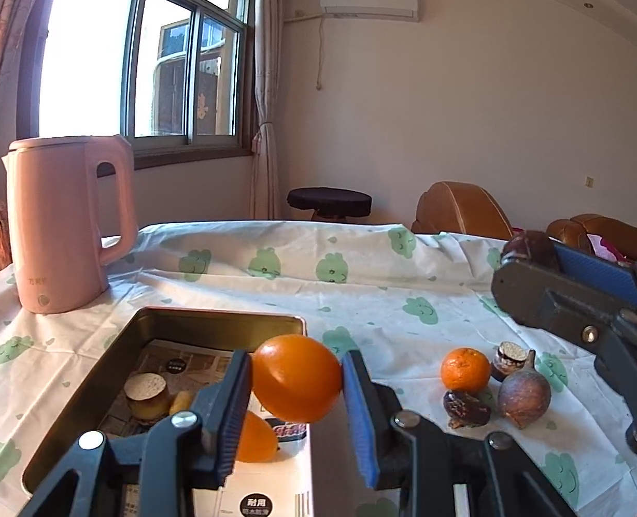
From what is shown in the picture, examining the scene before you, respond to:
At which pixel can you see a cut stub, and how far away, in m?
[511,359], 0.245 m

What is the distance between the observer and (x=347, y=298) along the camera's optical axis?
15.47 inches

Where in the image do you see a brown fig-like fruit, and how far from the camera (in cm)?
(524, 398), 18.9 cm

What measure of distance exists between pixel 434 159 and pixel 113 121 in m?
2.21

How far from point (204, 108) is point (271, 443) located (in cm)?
212.3

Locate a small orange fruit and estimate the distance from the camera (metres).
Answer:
(256, 438), 0.161 metres

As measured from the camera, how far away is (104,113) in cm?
105.8

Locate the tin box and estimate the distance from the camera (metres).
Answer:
(223, 319), 0.258 metres

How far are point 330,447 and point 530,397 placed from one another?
158mm

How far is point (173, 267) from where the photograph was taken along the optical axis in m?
0.40

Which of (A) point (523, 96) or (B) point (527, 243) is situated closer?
(B) point (527, 243)

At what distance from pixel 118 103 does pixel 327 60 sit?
69.30 inches

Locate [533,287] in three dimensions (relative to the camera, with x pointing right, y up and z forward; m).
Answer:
(0.068, -0.008, 0.082)

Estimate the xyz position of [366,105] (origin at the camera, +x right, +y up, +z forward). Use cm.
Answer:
(40.0, 122.6, 232.1)

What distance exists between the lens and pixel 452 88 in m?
2.10

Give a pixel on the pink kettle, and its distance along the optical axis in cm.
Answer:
(67, 231), 28.6 cm

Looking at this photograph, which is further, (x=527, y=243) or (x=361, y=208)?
(x=361, y=208)

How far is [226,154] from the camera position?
77.84 inches

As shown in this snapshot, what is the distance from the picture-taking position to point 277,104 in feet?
7.77

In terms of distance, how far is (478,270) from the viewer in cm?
45.8

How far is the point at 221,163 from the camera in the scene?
1.94 m

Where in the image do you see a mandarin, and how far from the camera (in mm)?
(465, 369), 230 mm

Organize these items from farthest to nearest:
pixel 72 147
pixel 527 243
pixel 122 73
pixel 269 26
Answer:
pixel 269 26 → pixel 122 73 → pixel 72 147 → pixel 527 243
